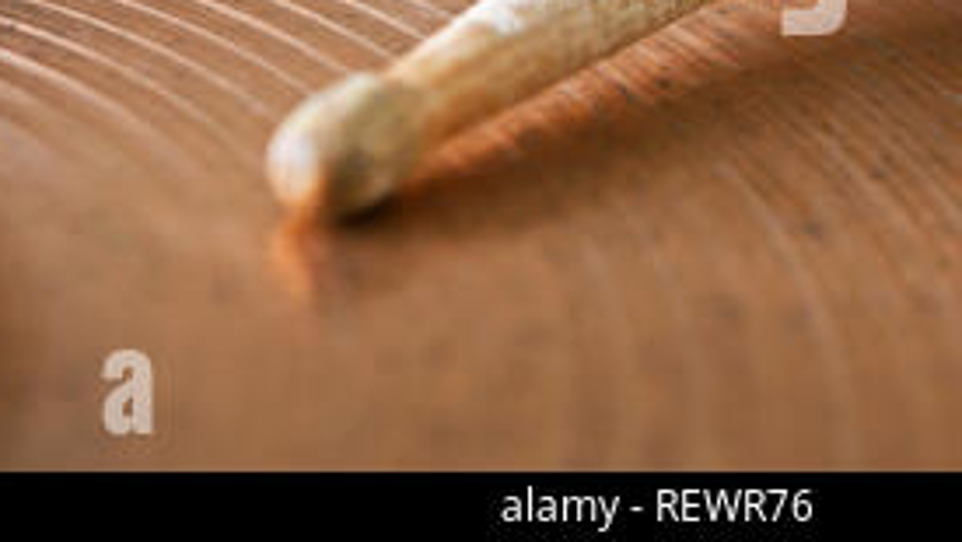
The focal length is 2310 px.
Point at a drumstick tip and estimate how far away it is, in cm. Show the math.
Location: (344, 148)
Edge pixels: (281, 201), (414, 92)
Size in the image = sqrt((414 - 281)^2 + (201 - 92)^2) = 172 px
Physical size ≈ 1.4 cm
Depth = focal length * physical size / size in the image = 2310 * 1.4 / 172 = 18.8 cm
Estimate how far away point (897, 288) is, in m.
0.189
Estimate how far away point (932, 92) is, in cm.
22.2
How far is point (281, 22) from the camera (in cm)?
22.0
